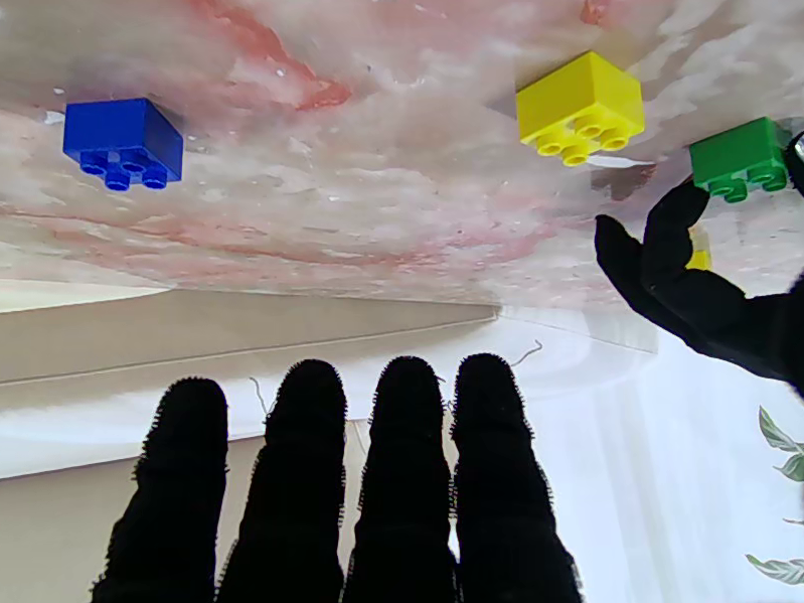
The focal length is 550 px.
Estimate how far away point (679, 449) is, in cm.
73.6
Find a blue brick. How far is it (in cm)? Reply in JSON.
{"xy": [123, 141], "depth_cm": 19.9}
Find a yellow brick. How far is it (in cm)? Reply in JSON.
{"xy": [579, 103], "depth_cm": 18.2}
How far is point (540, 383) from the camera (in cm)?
69.0
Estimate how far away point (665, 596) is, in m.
0.691
